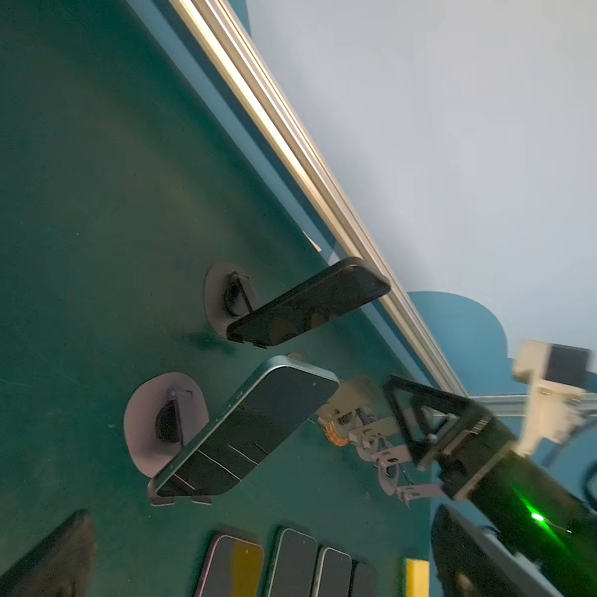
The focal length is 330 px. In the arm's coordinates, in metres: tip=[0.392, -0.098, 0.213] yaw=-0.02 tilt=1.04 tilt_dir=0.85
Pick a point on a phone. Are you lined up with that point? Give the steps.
Phone: at (348, 284)
Spot straight below the gripper: (38, 468)
Gap right in the picture ≈ 0.155 m
Gap up in the picture ≈ 0.124 m
Picture right, in the arm's axes = (cos(yaw), sin(yaw)) = (cos(-0.02), sin(-0.02)) = (1.000, -0.020)
Picture up, in the arm's axes = (-sin(yaw), cos(yaw)) = (0.020, 1.000)
Move = gap right × picture right + gap up × picture up = 0.155 × (1.000, -0.020) + 0.124 × (0.020, 1.000) = (0.157, 0.121) m
Target = tip + move = (0.392, -0.098) + (0.157, 0.121) = (0.549, 0.023) m
Distance to move = √(0.157² + 0.121²) = 0.198 m
Lined up (within 0.02 m)? 0.198 ≥ 0.02, so no
